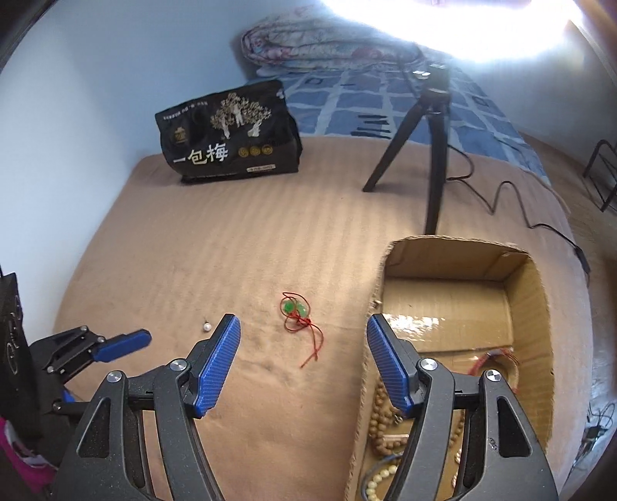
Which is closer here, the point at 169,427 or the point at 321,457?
the point at 169,427

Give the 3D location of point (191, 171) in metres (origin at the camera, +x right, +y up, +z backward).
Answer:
(-0.200, 0.150, -0.369)

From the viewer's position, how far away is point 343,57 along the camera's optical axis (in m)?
0.665

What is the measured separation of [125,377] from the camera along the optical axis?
0.061m

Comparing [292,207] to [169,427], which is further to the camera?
[292,207]

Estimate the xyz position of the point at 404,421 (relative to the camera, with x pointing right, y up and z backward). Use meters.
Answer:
(0.089, -0.146, -0.158)

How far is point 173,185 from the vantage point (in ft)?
1.356

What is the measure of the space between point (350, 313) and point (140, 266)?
12.68 inches

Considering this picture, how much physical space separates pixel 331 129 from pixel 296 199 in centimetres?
23.2

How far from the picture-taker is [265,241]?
11.73 inches

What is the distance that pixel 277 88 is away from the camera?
0.856 ft

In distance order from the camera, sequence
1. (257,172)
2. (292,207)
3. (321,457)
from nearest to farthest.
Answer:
(321,457) → (292,207) → (257,172)

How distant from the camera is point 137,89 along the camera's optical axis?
40.1 centimetres

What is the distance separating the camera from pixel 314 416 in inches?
7.09

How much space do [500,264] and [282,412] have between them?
0.859 feet

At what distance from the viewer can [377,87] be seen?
57.4 cm

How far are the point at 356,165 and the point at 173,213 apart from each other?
0.318 meters
